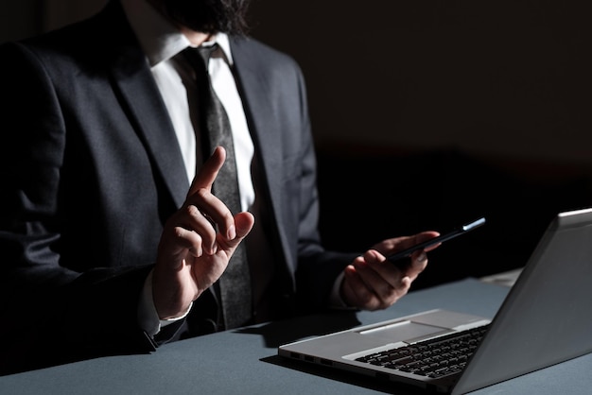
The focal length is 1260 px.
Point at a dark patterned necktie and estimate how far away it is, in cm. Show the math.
Position in the image: (223, 189)
Opposite edges: (203, 47), (240, 325)
Apparent span = √((240 − 203)² + (325 − 47)²) = 280 px
True span ≈ 44.0 cm
Distance = focal length × true span ÷ apparent span = 1260 × 44.0 ÷ 280 = 198.0 cm
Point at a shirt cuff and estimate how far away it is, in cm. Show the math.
Position in the image: (151, 312)
Opposite edges: (144, 282), (159, 331)
Apparent span = √((159 − 144)² + (331 − 282)²) = 51 px
True span ≈ 6.7 cm
Distance = focal length × true span ÷ apparent span = 1260 × 6.7 ÷ 51 = 165.5 cm
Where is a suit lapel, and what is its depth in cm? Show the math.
Position in the image: (262, 129)
Opposite edges: (241, 39), (292, 266)
Apparent span = √((292 − 241)² + (266 − 39)²) = 233 px
True span ≈ 38.6 cm
Distance = focal length × true span ÷ apparent span = 1260 × 38.6 ÷ 233 = 208.7 cm
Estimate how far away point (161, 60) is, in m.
1.963
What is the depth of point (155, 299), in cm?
162.1
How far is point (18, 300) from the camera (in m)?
1.743
